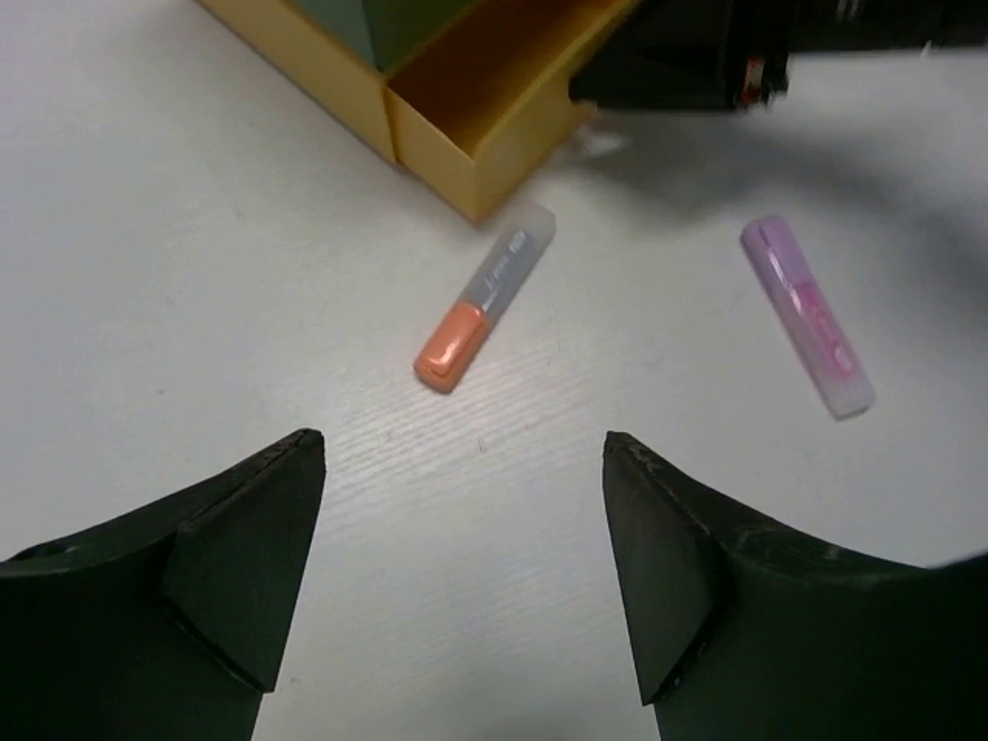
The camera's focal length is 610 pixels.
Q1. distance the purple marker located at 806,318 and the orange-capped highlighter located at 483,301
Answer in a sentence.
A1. The distance of the purple marker located at 806,318 from the orange-capped highlighter located at 483,301 is about 6.9 inches.

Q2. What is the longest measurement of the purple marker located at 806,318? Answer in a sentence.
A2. The true length of the purple marker located at 806,318, not its pixel size, is 4.7 inches.

